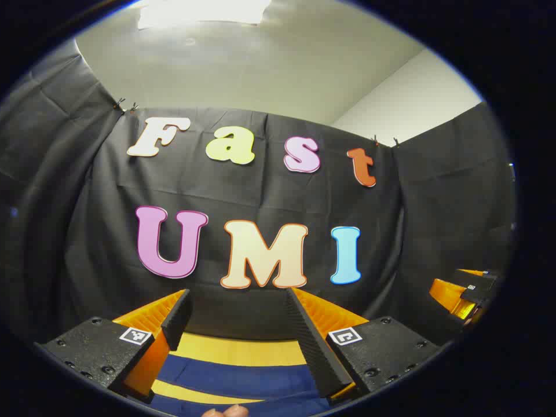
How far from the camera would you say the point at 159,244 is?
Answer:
553 mm.
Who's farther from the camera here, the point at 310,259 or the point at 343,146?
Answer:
The point at 343,146.
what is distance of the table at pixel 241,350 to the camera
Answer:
509 mm.
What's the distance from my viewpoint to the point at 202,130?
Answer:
655 mm.
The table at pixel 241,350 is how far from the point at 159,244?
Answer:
576 mm.
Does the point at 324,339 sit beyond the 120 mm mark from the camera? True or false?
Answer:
False.
